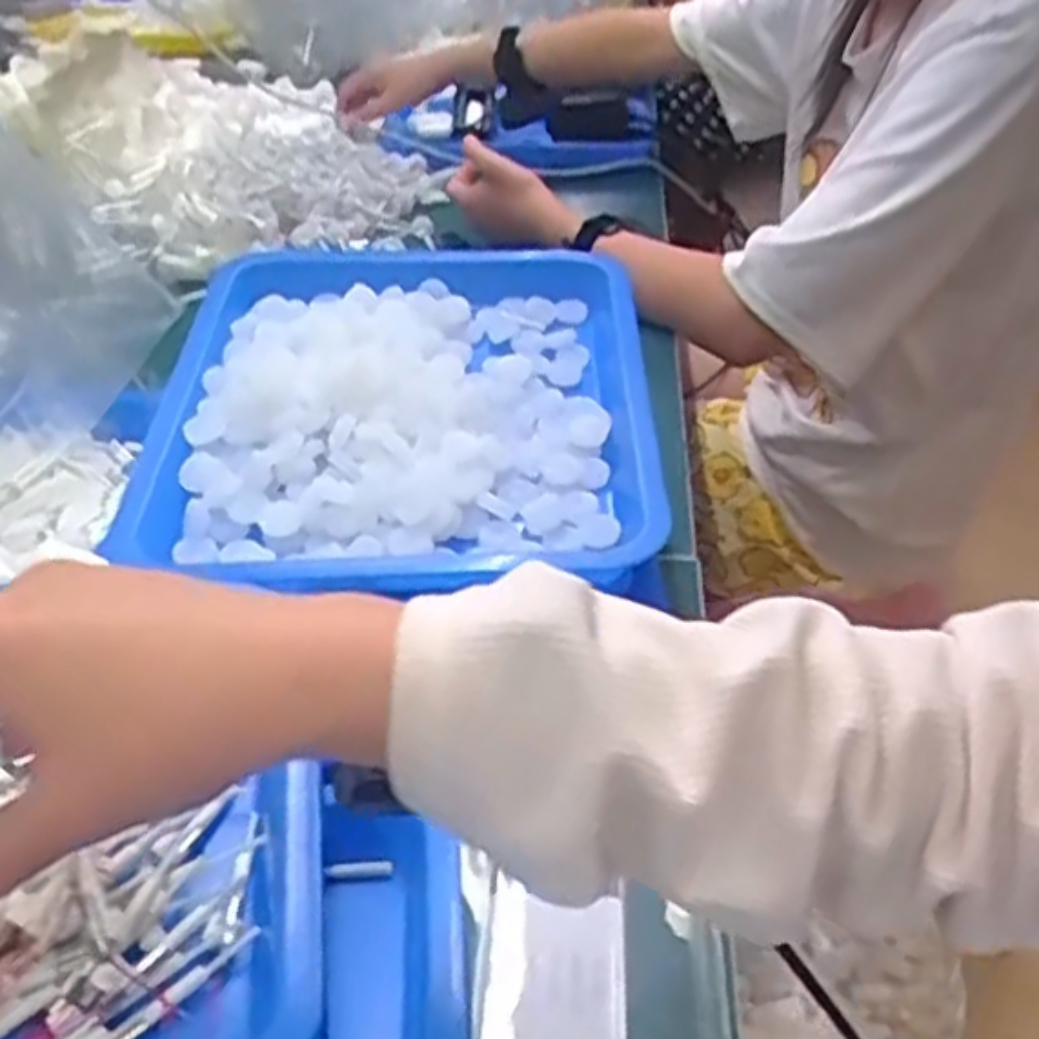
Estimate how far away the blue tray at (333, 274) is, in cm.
63.5
